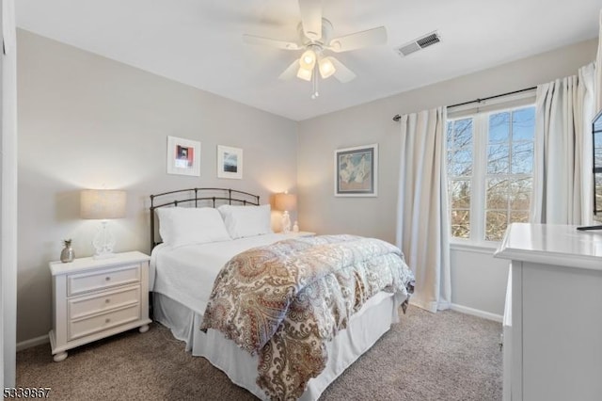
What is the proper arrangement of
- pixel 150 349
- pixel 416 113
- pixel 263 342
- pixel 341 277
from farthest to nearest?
pixel 416 113
pixel 150 349
pixel 341 277
pixel 263 342

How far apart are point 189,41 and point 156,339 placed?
2644 millimetres

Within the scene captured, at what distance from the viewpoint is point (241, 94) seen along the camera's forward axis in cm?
360

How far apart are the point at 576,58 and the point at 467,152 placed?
1133 mm

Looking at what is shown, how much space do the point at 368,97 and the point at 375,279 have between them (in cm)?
257

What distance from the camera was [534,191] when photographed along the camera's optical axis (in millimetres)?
2508

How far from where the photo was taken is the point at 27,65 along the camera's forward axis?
7.46ft

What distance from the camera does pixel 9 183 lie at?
170cm

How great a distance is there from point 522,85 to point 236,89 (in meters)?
3.10

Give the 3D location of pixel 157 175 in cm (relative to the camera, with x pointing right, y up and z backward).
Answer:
(-162, 28, -306)

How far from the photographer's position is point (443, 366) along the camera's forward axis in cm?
204

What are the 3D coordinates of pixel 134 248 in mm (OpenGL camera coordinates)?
(-1764, -512, -2873)

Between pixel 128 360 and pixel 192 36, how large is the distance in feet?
8.80

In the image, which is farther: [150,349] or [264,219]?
[264,219]

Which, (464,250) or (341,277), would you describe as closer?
(341,277)

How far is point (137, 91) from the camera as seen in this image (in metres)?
2.89

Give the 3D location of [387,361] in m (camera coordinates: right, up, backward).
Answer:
(0.66, -1.24, -2.09)

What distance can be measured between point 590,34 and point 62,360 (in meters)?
4.97

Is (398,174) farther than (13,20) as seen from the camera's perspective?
Yes

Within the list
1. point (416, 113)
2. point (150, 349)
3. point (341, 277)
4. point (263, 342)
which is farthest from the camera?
point (416, 113)

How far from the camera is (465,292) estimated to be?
301 centimetres

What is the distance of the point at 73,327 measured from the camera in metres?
2.11

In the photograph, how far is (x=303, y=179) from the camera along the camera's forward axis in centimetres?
465
